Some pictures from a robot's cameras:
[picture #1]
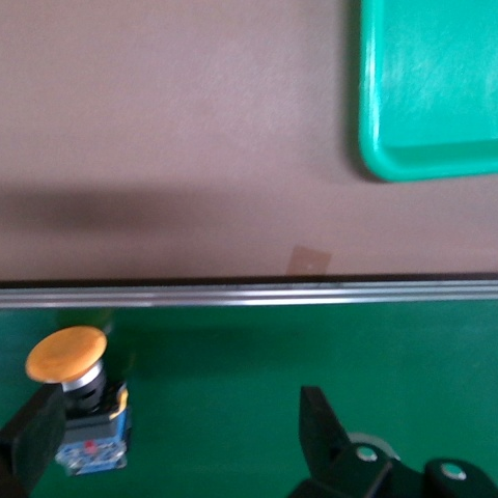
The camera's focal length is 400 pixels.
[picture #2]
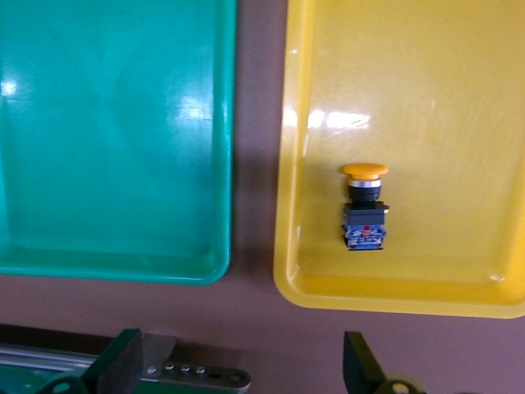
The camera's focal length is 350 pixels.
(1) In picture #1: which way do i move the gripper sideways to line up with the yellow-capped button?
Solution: left
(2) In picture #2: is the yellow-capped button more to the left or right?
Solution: right
